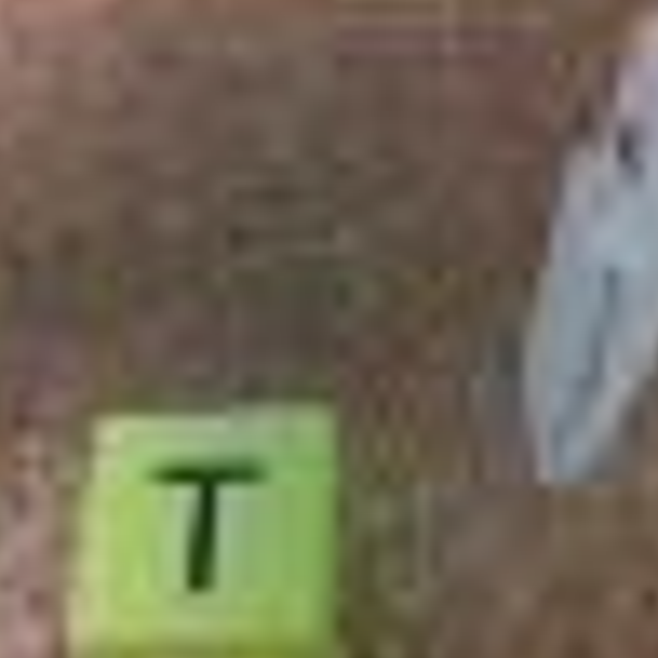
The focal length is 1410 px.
Input: Am I right that the little yellow block at [221, 570] is closer to the camera than the spot at [449, 6], or not?
Output: yes
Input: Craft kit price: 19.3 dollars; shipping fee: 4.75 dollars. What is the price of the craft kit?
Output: The craft kit costs 19.3 dollars.
Input: Please give distance of the little yellow block at [221, 570] from the spot at [396, 503].
Output: 5.0 cm
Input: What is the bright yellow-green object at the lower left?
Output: It is a block with a dark letter T on it.
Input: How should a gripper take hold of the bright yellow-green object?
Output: Squeeze gently on two opposite sides.
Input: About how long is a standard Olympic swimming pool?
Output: 50 metres
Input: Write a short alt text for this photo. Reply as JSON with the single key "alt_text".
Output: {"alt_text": "A yellow-green block marked with a T on a speckled brown surface, with a whitish object at the right edge."}
